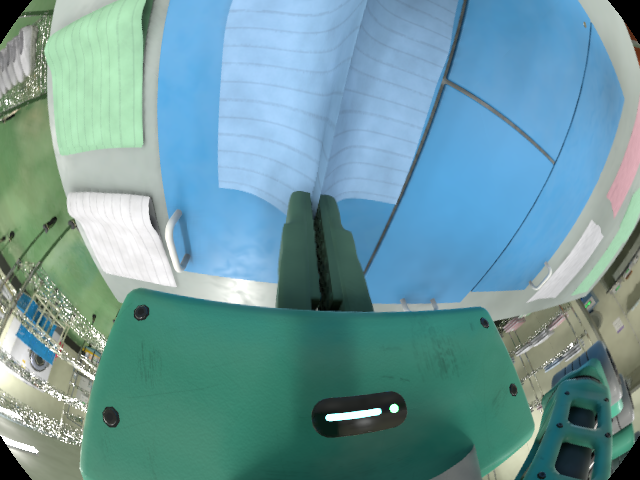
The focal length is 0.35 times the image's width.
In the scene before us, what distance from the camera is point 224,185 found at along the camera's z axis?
0.596 feet

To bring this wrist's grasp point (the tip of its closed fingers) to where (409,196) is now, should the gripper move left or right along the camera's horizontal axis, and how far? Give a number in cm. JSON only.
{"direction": "right", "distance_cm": 9.3}

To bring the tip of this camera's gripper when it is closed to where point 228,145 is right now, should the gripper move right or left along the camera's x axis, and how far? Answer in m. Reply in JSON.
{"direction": "left", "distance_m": 0.066}

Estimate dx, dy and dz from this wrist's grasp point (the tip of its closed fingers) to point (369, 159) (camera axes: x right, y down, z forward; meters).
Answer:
(0.048, -0.037, 0.033)

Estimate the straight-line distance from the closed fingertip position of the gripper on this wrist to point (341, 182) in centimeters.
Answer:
4.4

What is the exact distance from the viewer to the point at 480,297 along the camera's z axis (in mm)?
361

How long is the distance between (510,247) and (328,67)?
0.356 m

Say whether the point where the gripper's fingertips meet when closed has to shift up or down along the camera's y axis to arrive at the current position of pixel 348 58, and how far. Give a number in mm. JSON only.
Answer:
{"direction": "up", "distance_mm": 39}

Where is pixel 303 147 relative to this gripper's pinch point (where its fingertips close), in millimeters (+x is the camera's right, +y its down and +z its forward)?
(-4, -33, 1)

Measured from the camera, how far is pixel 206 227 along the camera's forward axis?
20.9cm

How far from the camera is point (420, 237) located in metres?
0.238

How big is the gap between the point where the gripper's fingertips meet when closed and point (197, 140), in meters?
0.107

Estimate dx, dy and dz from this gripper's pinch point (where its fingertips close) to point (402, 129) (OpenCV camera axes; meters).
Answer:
(0.074, -0.061, 0.017)

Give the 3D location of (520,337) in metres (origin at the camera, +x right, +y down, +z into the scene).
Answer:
(2.854, 1.388, 2.099)

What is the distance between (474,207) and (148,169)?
34.6 centimetres

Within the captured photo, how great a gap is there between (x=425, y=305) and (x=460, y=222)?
178 millimetres

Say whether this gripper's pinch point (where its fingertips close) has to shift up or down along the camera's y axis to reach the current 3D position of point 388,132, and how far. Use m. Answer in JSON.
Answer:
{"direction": "up", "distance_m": 0.057}

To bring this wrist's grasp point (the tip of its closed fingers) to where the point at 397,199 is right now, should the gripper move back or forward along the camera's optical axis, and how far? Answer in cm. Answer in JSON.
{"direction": "forward", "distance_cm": 6.1}

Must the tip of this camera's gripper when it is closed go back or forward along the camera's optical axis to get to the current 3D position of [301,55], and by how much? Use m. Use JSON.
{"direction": "back", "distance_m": 0.029}

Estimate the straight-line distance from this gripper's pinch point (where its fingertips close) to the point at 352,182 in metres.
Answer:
0.059
